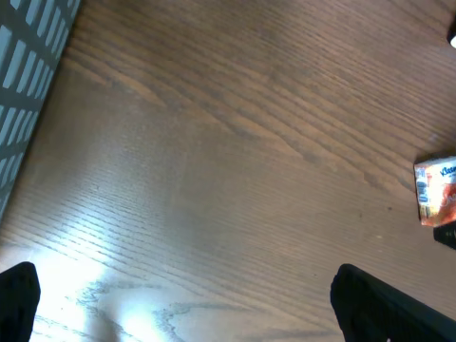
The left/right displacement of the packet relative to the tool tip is 0.296 metres right.
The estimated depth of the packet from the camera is 0.346 metres.
